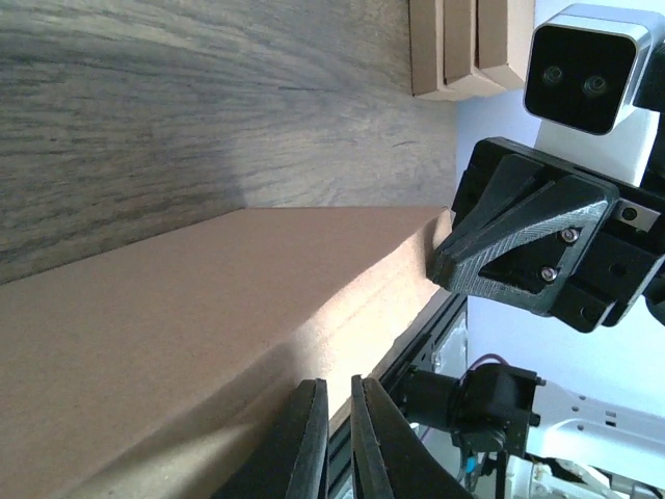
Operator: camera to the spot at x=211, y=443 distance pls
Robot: 7.5 cm
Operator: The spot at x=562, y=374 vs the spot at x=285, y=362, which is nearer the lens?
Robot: the spot at x=285, y=362
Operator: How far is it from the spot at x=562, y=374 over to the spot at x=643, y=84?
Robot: 68.4 cm
